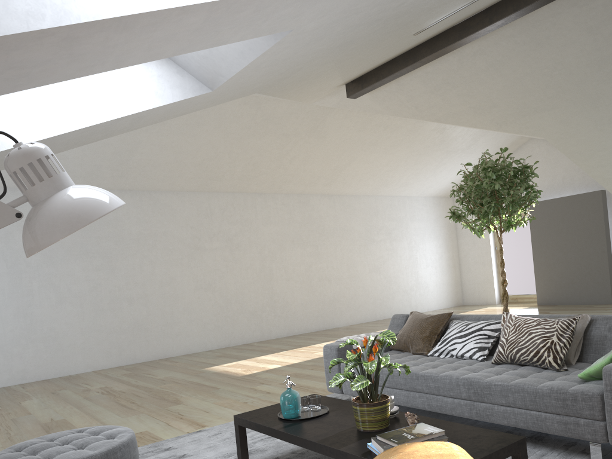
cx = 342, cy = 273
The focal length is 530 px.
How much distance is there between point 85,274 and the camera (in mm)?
8057

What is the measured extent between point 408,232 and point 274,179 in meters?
4.00

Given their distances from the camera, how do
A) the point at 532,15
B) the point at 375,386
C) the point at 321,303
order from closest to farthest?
the point at 375,386 < the point at 532,15 < the point at 321,303

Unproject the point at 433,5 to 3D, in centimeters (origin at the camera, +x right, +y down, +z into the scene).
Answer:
(67, -200, 395)

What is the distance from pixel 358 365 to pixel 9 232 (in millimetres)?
6866

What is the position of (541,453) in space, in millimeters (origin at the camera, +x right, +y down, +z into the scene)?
(1111, 1007, 2960)

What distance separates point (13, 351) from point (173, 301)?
2367mm

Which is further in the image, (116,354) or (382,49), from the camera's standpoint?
(116,354)

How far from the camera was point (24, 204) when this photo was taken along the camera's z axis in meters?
7.61

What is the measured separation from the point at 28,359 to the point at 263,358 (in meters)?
3.31

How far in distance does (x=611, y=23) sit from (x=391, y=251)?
7.22 m

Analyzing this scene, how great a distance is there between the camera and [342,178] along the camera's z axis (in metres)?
10.6

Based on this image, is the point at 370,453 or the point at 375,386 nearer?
the point at 370,453

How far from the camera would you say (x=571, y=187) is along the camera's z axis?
11.1m

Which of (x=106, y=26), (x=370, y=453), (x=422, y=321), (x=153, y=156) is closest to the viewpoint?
(x=106, y=26)

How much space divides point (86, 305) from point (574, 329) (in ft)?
23.4

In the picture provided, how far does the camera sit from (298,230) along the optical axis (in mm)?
10531

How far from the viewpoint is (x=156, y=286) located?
28.6ft

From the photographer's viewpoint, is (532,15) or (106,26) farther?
(532,15)

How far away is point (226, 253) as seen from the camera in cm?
952

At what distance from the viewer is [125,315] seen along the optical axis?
8380 mm

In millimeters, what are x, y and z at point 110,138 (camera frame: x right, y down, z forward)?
(-3157, -1840, 7222)

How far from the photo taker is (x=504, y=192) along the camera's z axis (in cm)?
414
